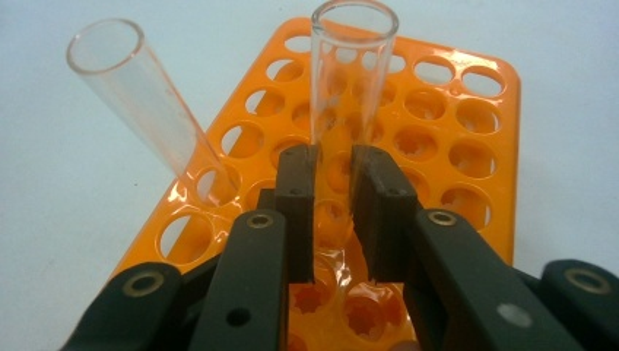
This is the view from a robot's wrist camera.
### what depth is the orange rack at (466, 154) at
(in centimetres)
The camera is 12.7 cm from the orange rack at (466, 154).

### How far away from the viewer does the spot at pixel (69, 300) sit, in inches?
Close to 5.8 in.

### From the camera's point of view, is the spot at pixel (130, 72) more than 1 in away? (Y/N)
Y

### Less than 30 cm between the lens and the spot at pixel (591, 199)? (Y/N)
Y

